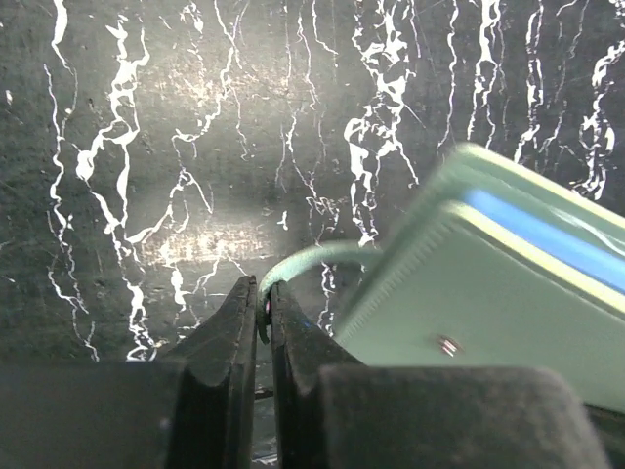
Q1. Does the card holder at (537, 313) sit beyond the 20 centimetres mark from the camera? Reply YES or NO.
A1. NO

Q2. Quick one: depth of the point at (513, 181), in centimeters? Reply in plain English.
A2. From the viewpoint of this photo, the point at (513, 181) is 9.1 centimetres away.

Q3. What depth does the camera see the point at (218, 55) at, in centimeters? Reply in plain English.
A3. Looking through the camera, the point at (218, 55) is about 31.1 centimetres away.

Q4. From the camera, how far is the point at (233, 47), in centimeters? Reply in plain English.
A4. In camera coordinates, the point at (233, 47) has a depth of 31.4 centimetres.

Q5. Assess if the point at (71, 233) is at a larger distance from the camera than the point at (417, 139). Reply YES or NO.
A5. NO

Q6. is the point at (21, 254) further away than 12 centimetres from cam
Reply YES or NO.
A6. YES

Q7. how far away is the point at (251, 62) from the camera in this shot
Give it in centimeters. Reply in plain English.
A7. In camera coordinates, the point at (251, 62) has a depth of 32.1 centimetres.

